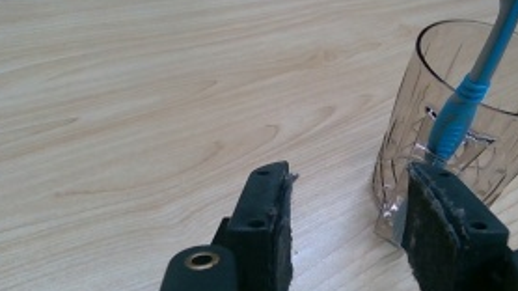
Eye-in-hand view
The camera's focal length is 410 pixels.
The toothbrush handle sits 14.4 cm from the camera.
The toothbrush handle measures 1.1 cm across.
